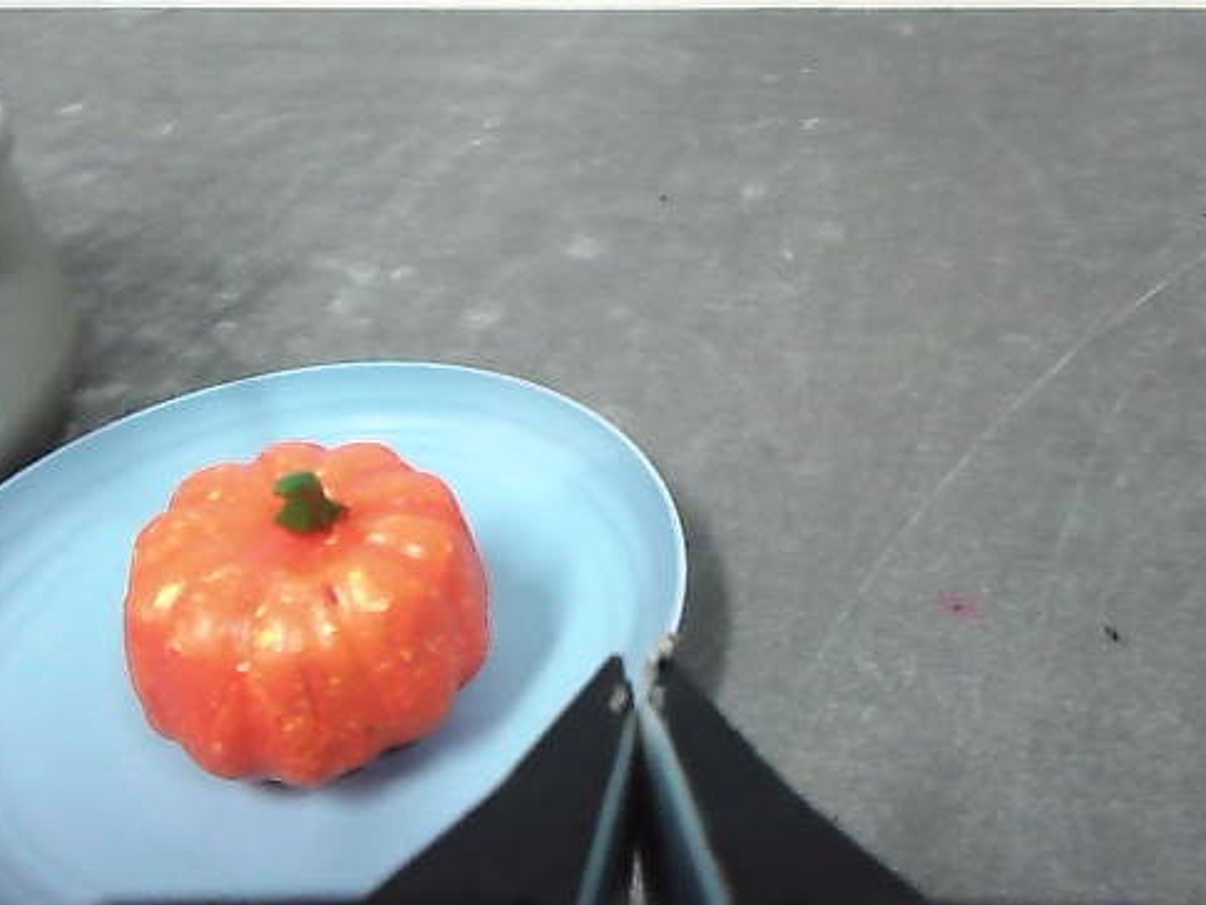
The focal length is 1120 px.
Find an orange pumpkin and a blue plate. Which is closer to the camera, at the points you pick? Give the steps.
Orange pumpkin: at (307, 585), depth ~ 23.0 cm
Blue plate: at (8, 794), depth ~ 25.5 cm
Compare the depths: 23.0 < 25.5
Answer: orange pumpkin
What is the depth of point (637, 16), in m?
0.718
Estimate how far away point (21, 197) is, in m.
0.337
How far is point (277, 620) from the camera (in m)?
0.224
